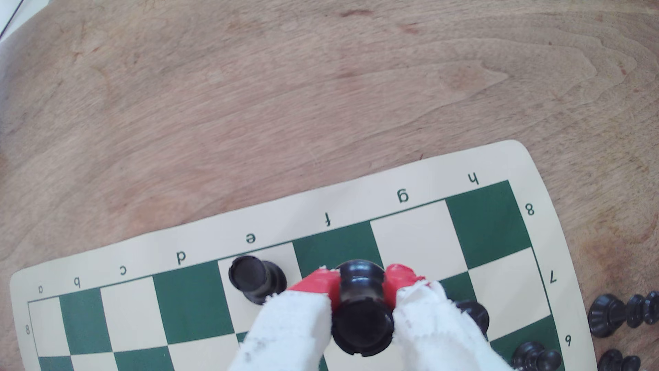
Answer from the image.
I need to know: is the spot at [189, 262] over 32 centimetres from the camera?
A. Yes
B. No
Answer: B.
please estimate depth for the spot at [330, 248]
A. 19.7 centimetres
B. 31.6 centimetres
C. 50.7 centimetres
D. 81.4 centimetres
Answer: A.
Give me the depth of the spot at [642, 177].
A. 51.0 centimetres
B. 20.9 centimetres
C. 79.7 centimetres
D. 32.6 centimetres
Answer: B.
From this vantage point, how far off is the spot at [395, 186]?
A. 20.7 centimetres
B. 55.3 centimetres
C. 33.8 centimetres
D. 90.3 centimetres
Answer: A.
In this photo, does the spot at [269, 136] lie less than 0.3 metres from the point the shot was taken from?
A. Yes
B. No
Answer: A.
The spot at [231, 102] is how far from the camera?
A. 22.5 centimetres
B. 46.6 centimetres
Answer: A.
